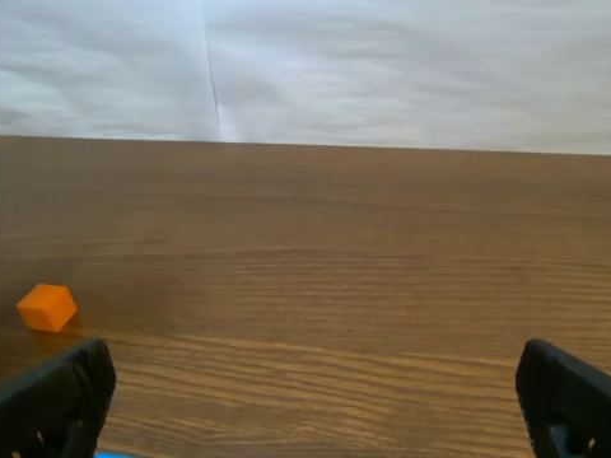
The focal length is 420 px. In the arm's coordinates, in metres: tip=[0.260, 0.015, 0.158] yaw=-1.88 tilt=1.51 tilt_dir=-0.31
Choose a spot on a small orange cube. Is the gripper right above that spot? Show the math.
Small orange cube: pixel (45, 307)
Where the gripper would land: below the picture
Offset right in the picture: about -0.216 m
Offset up in the picture: about 0.170 m
Picture right, in the arm's axes = (cos(yaw), sin(yaw)) = (cos(-1.88), sin(-1.88)) = (-0.304, -0.953)
Picture up, in the arm's axes = (-sin(yaw), cos(yaw)) = (0.953, -0.304)
Move = offset right * picture right + offset up * picture up = -0.216 * (-0.304, -0.953) + 0.170 * (0.953, -0.304) = (0.228, 0.154) m
Target = tip + move = (0.260, 0.015) + (0.228, 0.154) = (0.488, 0.169) m
Distance to move = sqrt(0.228^2 + 0.154^2) = 0.275 m
Lined up (within 0.02 m)? 0.275 >= 0.02, so no
